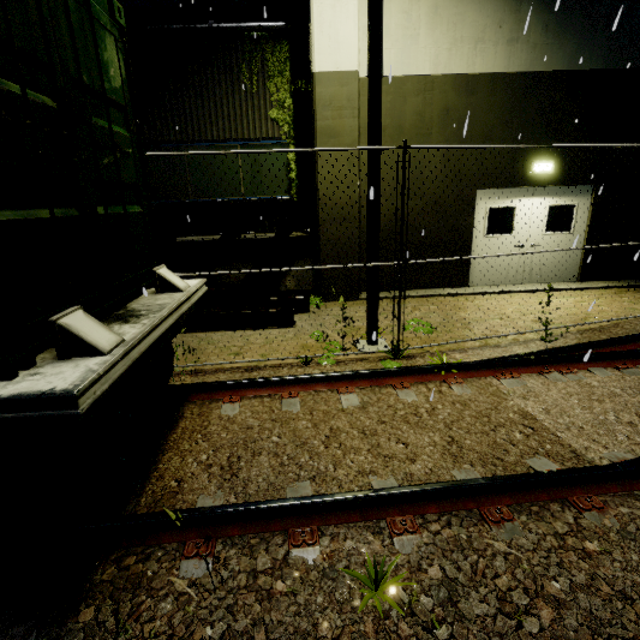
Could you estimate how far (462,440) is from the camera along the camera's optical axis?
3.80 m

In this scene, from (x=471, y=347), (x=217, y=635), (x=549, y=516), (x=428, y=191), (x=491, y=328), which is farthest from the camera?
(x=428, y=191)

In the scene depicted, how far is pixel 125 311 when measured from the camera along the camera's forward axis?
3.26 metres

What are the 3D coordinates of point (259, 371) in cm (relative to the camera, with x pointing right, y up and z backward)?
(-88, -76, -559)

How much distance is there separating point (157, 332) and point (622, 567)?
3.59m

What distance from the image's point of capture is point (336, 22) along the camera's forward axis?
26.2 ft

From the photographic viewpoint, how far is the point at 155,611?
7.44 feet

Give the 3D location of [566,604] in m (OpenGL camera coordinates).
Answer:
(1.46, -1.70, -2.32)

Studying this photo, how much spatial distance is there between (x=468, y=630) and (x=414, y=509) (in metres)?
0.79

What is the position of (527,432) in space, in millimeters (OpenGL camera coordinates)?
(2074, -1134, -3889)

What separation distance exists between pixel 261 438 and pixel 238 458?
1.12ft

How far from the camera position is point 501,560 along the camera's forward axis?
255cm

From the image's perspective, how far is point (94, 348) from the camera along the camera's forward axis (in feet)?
7.43

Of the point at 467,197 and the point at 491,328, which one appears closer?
the point at 491,328

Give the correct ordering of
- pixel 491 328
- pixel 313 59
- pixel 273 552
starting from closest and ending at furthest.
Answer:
pixel 273 552, pixel 491 328, pixel 313 59

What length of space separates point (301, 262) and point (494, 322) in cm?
474

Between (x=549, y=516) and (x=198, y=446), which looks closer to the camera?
(x=549, y=516)

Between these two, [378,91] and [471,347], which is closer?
[378,91]

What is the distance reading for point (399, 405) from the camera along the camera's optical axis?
4.46m

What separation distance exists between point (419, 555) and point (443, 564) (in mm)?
155

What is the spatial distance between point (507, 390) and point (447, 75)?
7.68m

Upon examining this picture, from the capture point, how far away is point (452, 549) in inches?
103

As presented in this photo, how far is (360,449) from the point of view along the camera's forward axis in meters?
3.71
